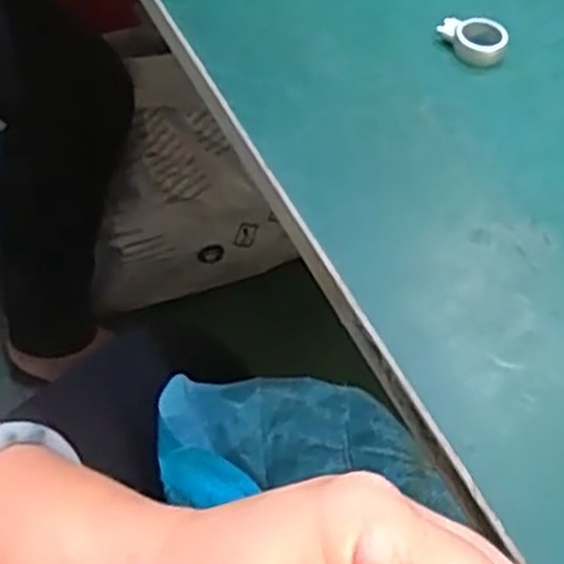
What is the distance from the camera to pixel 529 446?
259 mm

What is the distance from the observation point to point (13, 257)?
108.9 cm

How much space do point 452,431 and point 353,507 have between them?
68 millimetres

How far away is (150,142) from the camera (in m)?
0.917

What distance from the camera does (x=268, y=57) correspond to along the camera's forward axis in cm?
37.2

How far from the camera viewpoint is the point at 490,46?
14.49 inches

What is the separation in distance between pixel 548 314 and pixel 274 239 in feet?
2.615

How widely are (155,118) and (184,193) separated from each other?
99 mm

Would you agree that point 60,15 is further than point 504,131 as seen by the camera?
Yes

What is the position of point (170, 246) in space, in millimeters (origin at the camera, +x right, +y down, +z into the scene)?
(-129, -44, 990)

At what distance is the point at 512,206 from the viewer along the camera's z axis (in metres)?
0.317

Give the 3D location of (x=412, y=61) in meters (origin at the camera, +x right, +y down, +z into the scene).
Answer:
(0.061, -0.103, 0.368)

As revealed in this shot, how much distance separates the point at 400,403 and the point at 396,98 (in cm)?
14.5

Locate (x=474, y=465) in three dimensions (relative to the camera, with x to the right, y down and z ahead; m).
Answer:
(0.061, 0.057, 0.255)

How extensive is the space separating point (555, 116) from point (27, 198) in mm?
782

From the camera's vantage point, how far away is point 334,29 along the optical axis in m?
0.387

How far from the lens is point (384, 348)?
0.921 feet

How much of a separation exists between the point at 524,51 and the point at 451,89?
0.158 feet

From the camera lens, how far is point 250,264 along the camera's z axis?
1.087m
